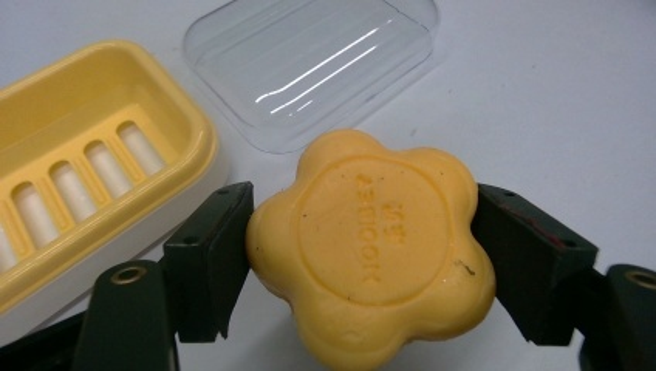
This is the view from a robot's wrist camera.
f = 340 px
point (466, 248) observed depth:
7.3 cm.
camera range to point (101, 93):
16.7 cm.
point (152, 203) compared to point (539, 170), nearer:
Point (152, 203).
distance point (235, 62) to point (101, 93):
7.2 cm.
